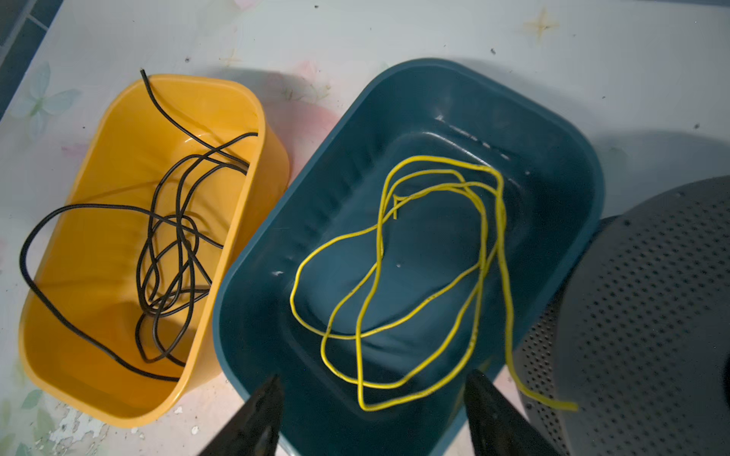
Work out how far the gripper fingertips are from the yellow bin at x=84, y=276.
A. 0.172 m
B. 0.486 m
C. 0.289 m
C
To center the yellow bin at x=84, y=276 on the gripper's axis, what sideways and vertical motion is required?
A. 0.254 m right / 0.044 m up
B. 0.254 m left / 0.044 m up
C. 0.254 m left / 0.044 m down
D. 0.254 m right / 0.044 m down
C
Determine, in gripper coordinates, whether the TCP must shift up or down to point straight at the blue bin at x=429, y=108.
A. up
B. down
A
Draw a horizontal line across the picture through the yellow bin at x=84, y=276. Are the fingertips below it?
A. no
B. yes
B
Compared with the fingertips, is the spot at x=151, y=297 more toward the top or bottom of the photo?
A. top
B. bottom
A
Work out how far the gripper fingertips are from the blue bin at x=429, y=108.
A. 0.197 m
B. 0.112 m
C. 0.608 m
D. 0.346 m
A
